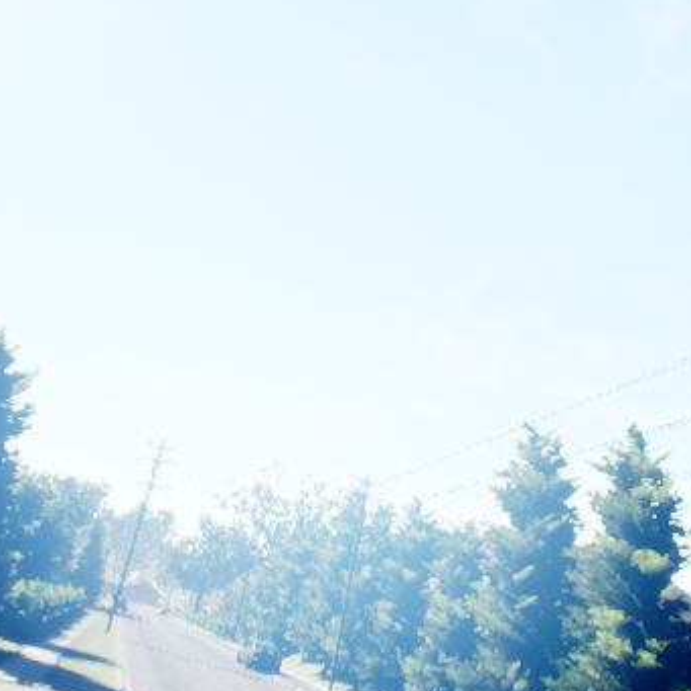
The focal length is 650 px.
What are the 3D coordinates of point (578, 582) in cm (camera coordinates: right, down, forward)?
(692, 731, 2004)

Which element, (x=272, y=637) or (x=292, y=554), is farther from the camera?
(x=292, y=554)

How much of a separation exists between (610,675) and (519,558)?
647 cm

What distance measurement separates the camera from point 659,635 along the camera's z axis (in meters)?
18.5

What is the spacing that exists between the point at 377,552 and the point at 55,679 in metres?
26.5

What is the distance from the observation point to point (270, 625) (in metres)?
52.0

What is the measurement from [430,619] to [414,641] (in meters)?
5.50

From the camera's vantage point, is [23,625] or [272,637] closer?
[23,625]

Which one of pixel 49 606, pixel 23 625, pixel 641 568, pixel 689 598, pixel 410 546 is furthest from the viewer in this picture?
pixel 689 598

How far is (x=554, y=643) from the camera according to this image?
2361 cm

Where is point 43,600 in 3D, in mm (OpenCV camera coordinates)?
(-12964, 11059, 25967)

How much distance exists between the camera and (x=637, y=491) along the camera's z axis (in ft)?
66.9

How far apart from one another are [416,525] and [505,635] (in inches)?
503

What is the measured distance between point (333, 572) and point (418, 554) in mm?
10575

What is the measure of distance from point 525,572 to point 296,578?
3373cm

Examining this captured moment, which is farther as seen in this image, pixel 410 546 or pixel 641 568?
pixel 410 546

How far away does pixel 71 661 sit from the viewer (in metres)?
19.6

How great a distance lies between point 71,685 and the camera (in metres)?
15.1

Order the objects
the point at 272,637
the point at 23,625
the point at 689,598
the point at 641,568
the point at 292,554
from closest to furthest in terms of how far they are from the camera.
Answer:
1. the point at 641,568
2. the point at 23,625
3. the point at 689,598
4. the point at 272,637
5. the point at 292,554

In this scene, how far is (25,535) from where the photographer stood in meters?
24.6

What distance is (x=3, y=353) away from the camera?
22.5m

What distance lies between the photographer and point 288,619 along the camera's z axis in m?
48.0

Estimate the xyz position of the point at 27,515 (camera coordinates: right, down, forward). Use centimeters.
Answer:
(-1319, 717, 2520)
